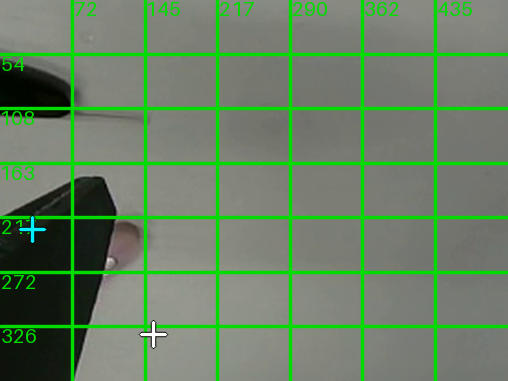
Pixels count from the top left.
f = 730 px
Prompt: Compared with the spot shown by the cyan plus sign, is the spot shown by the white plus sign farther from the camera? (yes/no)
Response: yes

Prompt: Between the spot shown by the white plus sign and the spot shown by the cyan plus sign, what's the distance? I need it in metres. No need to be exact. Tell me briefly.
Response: About 0.16 m, straight-line.

